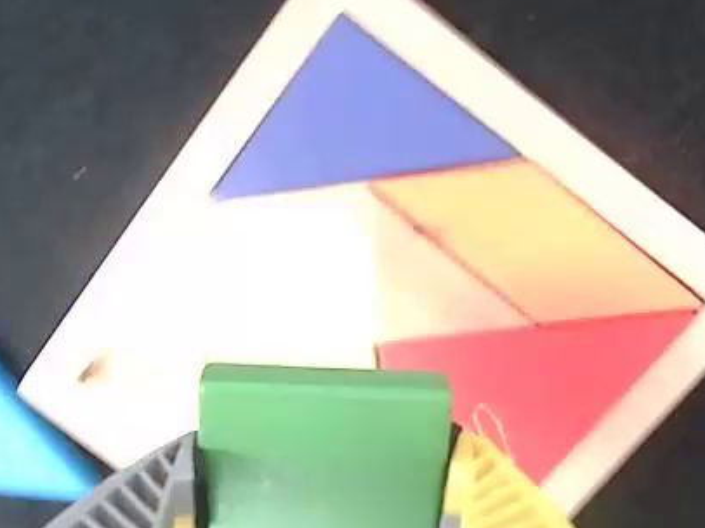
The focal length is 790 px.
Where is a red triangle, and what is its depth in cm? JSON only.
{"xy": [547, 372], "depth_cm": 17.5}
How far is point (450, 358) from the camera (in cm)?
17.8
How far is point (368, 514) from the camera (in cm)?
12.1
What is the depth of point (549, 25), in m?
0.168
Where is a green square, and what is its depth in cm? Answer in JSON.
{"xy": [322, 481], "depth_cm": 11.9}
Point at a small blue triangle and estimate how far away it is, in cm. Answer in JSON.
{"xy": [0, 435], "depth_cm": 19.0}
